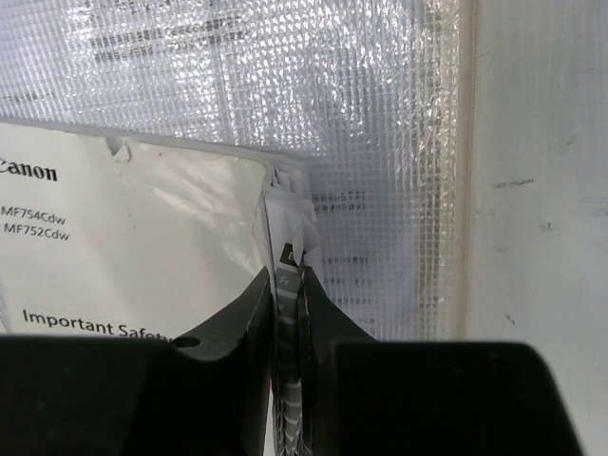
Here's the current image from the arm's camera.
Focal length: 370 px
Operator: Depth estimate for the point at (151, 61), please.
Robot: About 14.5 centimeters.
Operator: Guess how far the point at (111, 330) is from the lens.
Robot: About 19.6 centimeters.
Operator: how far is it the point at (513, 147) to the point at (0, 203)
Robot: About 23.1 centimeters.
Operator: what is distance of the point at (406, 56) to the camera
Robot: About 13.2 centimeters.
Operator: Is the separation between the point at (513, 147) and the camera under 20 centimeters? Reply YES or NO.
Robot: YES.
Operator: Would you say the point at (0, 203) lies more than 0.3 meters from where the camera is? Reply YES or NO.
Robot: NO.
